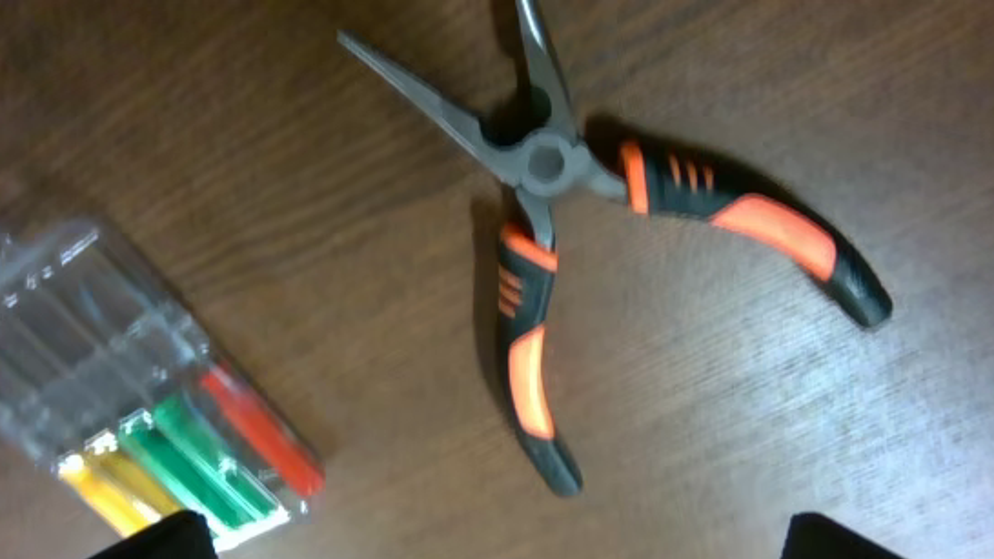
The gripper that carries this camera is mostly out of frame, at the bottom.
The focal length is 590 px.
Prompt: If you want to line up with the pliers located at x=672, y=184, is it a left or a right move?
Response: The pliers located at x=672, y=184? right.

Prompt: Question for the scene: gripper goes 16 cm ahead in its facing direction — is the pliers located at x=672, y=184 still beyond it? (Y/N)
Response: N

